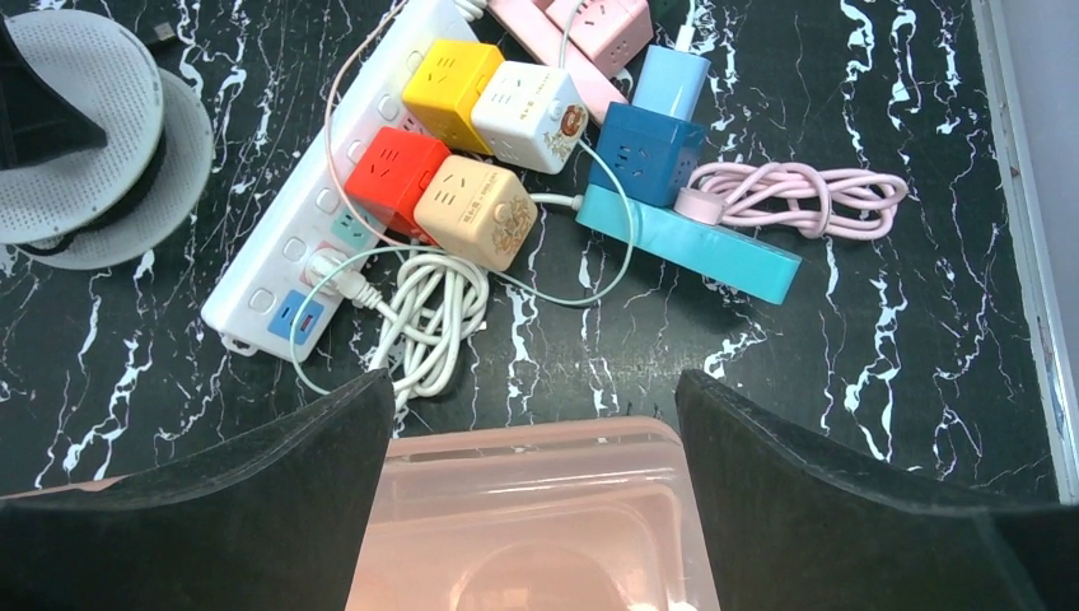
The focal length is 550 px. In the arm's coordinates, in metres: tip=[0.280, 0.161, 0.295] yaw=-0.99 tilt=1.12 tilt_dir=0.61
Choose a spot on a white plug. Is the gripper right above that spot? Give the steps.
White plug: pixel (529, 113)
Going straight down, the gripper lands at: (557, 426)
Error right in the picture ≈ -0.012 m
Error up in the picture ≈ 0.200 m
Picture right, in the arm's axes = (cos(yaw), sin(yaw)) = (cos(-0.99), sin(-0.99)) = (0.549, -0.836)
Picture up, in the arm's axes = (-sin(yaw), cos(yaw)) = (0.836, 0.549)
Move = error right * picture right + error up * picture up = -0.012 * (0.549, -0.836) + 0.200 * (0.836, 0.549) = (0.161, 0.120) m
Target = tip + move = (0.280, 0.161) + (0.161, 0.120) = (0.441, 0.281) m
Distance to move = sqrt(0.161^2 + 0.120^2) = 0.201 m
Lined up (within 0.02 m)? 0.201 >= 0.02, so no
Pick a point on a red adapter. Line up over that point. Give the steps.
Red adapter: pixel (402, 158)
Going straight down, the gripper lands at: (557, 426)
Error right in the picture ≈ -0.103 m
Error up in the picture ≈ 0.180 m
Picture right, in the arm's axes = (cos(yaw), sin(yaw)) = (cos(-0.99), sin(-0.99)) = (0.549, -0.836)
Picture up, in the arm's axes = (-sin(yaw), cos(yaw)) = (0.836, 0.549)
Move = error right * picture right + error up * picture up = -0.103 * (0.549, -0.836) + 0.180 * (0.836, 0.549) = (0.094, 0.185) m
Target = tip + move = (0.280, 0.161) + (0.094, 0.185) = (0.374, 0.346) m
Distance to move = sqrt(0.094^2 + 0.185^2) = 0.208 m
Already lined up (within 0.02 m)? 0.208 >= 0.02, so no
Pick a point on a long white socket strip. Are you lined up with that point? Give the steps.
Long white socket strip: pixel (260, 292)
Going straight down, the gripper lands at: (557, 426)
Error right in the picture ≈ -0.200 m
Error up in the picture ≈ 0.088 m
Picture right, in the arm's axes = (cos(yaw), sin(yaw)) = (cos(-0.99), sin(-0.99)) = (0.549, -0.836)
Picture up, in the arm's axes = (-sin(yaw), cos(yaw)) = (0.836, 0.549)
Move = error right * picture right + error up * picture up = -0.200 * (0.549, -0.836) + 0.088 * (0.836, 0.549) = (-0.036, 0.216) m
Target = tip + move = (0.280, 0.161) + (-0.036, 0.216) = (0.244, 0.377) m
Distance to move = sqrt((-0.036)^2 + 0.216^2) = 0.219 m
Lined up (within 0.02 m)? 0.219 >= 0.02, so no
